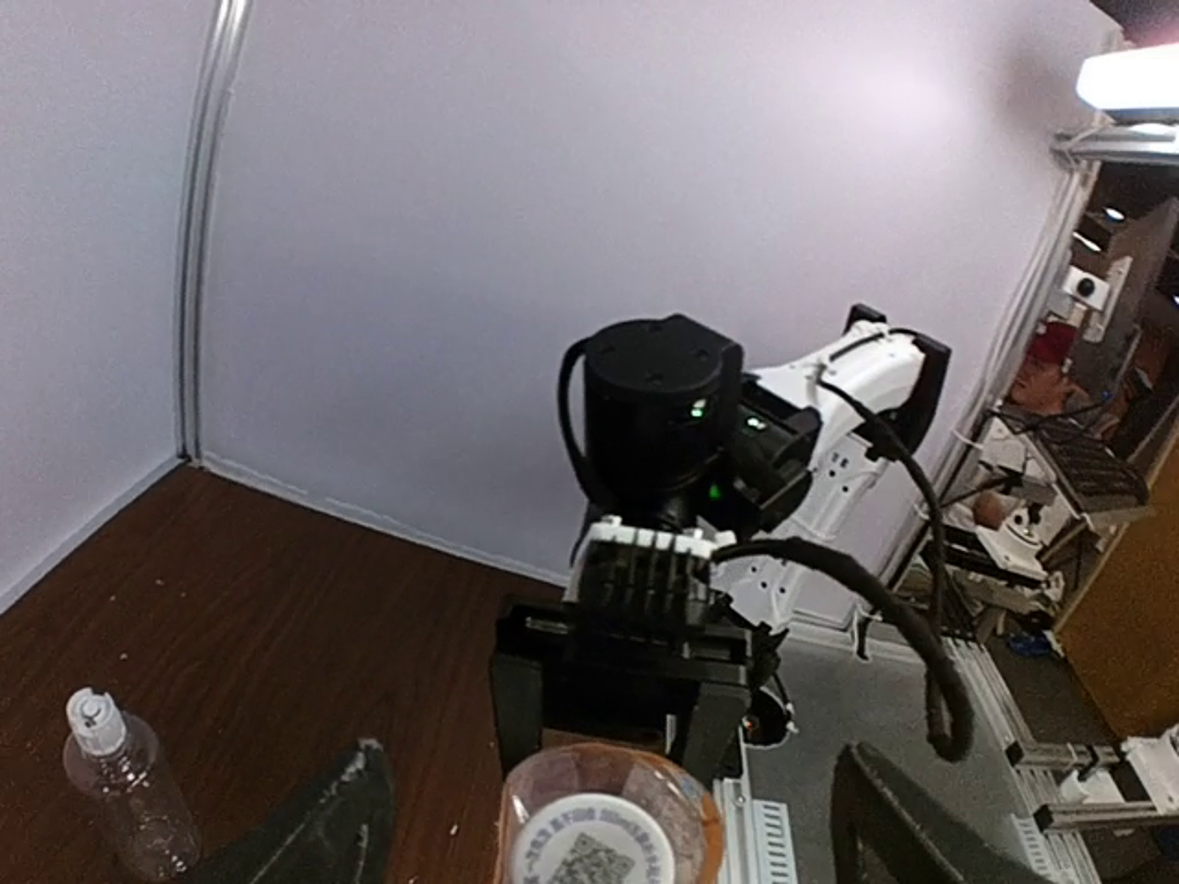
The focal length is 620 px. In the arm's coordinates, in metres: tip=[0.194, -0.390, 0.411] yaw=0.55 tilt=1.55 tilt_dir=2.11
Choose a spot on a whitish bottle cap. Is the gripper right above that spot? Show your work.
Whitish bottle cap: pixel (586, 837)
Where the gripper would land: (599, 810)
Offset right in the picture ≈ -0.002 m
Offset up in the picture ≈ -0.005 m
Picture right, in the arm's axes = (cos(yaw), sin(yaw)) = (cos(0.55), sin(0.55)) = (0.853, 0.523)
Picture up, in the arm's axes = (-sin(yaw), cos(yaw)) = (-0.523, 0.853)
Move = offset right * picture right + offset up * picture up = -0.002 * (0.853, 0.523) + (-0.005) * (-0.523, 0.853) = (0.001, -0.005) m
New position = tip + move = (0.194, -0.390) + (0.001, -0.005) = (0.195, -0.395) m
Length of the move = sqrt(0.001^2 + (-0.005)^2) = 0.005 m
Lined up (within 0.02 m)? 0.005 < 0.02, so yes
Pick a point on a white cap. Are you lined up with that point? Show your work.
White cap: pixel (96, 719)
Where the gripper would land: (599, 810)
Offset right in the picture ≈ -0.241 m
Offset up in the picture ≈ 0.094 m
Picture right, in the arm's axes = (cos(yaw), sin(yaw)) = (cos(0.55), sin(0.55)) = (0.853, 0.523)
Picture up, in the arm's axes = (-sin(yaw), cos(yaw)) = (-0.523, 0.853)
Move = offset right * picture right + offset up * picture up = -0.241 * (0.853, 0.523) + 0.094 * (-0.523, 0.853) = (-0.255, -0.046) m
New position = tip + move = (0.194, -0.390) + (-0.255, -0.046) = (-0.061, -0.436) m
Length of the move = sqrt((-0.255)^2 + (-0.046)^2) = 0.259 m
Lined up (within 0.02 m)? 0.259 >= 0.02, so no
